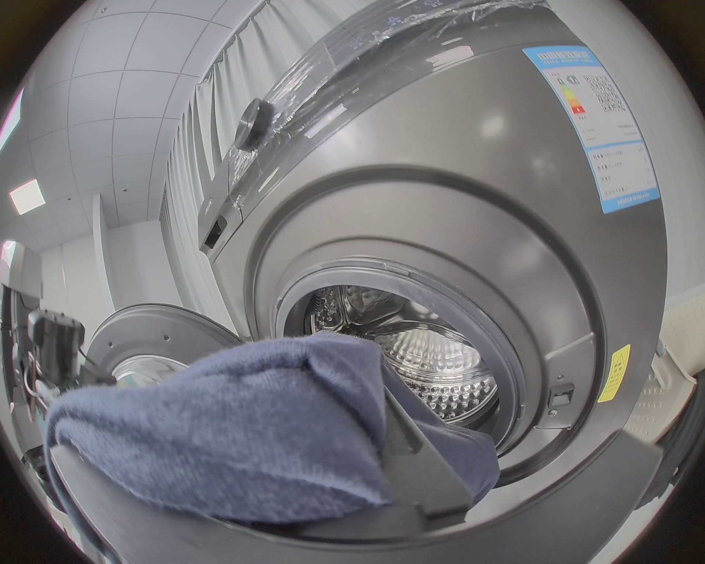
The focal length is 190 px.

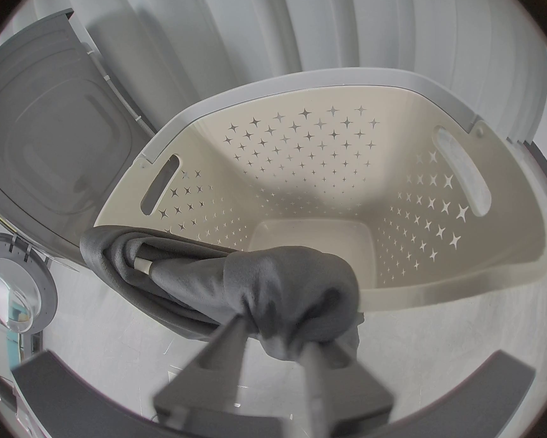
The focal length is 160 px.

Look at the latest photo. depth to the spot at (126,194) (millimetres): 162
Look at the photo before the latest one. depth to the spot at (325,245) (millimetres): 177
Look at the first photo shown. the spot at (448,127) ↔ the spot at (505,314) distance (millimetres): 126
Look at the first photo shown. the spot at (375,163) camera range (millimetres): 118
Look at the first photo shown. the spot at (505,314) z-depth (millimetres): 110
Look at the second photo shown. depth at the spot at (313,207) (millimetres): 407
